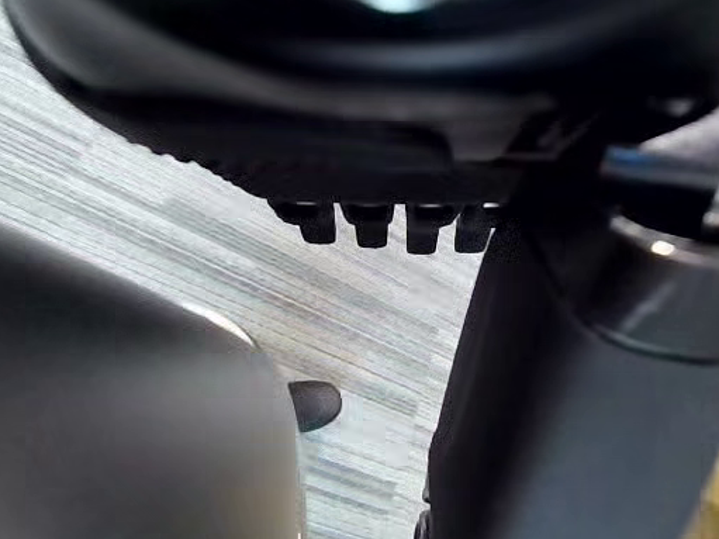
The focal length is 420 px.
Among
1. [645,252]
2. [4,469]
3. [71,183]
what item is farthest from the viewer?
[71,183]

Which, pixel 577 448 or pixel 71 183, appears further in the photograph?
pixel 71 183

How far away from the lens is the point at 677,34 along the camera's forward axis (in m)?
0.04

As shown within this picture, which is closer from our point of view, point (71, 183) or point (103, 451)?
point (103, 451)

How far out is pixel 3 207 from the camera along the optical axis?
0.53 metres

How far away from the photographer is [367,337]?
0.62 m

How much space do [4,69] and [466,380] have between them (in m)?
0.74

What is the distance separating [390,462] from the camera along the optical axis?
57.2 cm

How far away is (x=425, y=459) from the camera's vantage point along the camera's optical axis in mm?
587

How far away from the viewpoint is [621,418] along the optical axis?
4.0 centimetres

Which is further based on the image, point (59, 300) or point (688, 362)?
point (59, 300)

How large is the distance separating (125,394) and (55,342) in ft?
0.06

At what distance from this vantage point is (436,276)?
0.69 metres

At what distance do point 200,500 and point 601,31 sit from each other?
0.11 meters

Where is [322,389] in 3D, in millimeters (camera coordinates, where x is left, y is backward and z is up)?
(48, -550, -159)

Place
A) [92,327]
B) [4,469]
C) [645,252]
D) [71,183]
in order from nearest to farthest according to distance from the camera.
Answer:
[645,252] < [4,469] < [92,327] < [71,183]

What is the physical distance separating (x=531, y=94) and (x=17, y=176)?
660 millimetres

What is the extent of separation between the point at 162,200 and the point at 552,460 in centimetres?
61.8

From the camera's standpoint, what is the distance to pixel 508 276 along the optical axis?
0.168 ft

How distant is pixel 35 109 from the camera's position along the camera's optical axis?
57.8 centimetres

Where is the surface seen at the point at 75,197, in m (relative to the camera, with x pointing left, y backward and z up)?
(0.342, -0.559, 0.084)

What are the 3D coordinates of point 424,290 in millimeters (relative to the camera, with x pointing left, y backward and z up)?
(-105, -671, -35)

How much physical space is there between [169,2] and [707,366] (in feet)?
0.21
